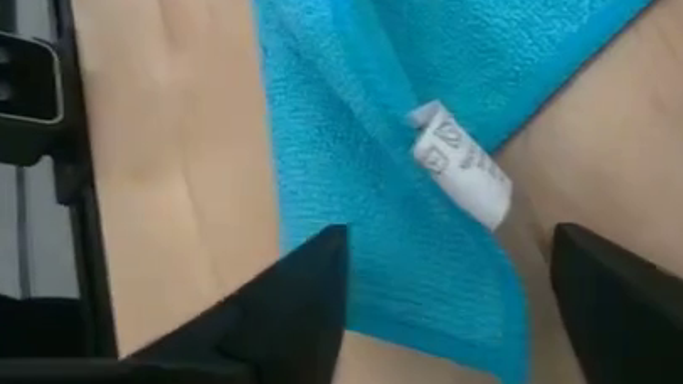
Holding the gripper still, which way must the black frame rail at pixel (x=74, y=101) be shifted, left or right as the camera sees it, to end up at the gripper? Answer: right
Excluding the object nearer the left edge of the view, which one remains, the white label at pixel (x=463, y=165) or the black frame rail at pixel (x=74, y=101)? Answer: the white label
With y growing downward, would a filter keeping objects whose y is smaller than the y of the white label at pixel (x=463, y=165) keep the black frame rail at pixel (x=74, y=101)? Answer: yes
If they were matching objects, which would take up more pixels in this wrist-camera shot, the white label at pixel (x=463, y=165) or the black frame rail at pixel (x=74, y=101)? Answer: the white label
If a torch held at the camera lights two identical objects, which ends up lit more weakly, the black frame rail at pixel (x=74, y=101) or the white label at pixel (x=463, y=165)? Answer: the black frame rail
